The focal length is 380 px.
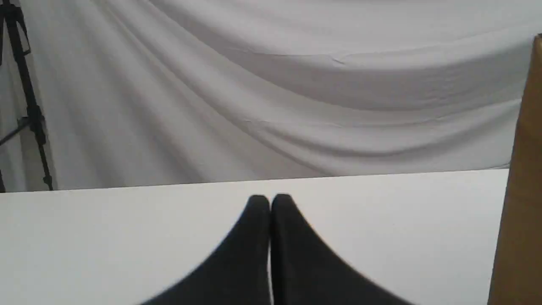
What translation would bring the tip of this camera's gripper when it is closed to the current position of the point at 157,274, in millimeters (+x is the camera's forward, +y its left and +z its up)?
(364, 140, -153)

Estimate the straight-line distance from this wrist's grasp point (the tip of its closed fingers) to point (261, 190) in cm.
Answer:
57.4

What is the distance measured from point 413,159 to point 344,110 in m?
0.28

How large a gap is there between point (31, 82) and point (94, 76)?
0.943ft

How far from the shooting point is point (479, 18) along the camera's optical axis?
106.7 cm

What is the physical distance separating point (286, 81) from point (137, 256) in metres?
0.81

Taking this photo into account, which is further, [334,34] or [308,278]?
[334,34]

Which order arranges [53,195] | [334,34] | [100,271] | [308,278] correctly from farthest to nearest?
1. [334,34]
2. [53,195]
3. [100,271]
4. [308,278]

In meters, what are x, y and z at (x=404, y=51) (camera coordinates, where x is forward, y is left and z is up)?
(1.129, -0.406, 0.231)

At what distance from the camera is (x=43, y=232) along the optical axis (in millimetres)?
597

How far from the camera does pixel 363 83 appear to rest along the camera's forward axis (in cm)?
118.4

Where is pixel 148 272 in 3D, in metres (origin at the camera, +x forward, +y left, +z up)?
(0.491, 0.151, -0.181)

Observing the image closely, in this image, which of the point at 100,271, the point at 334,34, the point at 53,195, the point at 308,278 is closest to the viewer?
the point at 308,278

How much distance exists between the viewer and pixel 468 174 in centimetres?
69.8

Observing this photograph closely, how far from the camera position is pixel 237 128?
50.83 inches

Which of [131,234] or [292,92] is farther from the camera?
[292,92]

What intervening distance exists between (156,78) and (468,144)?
101.2 cm

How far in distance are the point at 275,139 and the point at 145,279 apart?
85.6 centimetres

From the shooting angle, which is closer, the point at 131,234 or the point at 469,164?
the point at 131,234

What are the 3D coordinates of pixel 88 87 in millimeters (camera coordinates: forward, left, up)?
(1227, 569, 137)

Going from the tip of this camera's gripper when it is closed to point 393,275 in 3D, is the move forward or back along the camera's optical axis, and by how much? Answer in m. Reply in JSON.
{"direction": "forward", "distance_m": 0.334}

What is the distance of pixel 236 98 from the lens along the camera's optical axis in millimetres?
1248

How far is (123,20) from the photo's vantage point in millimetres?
1156

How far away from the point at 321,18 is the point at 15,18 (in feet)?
3.23

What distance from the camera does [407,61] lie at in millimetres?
1137

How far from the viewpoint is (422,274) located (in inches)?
17.87

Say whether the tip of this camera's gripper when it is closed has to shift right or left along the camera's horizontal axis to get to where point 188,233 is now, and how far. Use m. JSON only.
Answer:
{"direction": "left", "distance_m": 0.118}
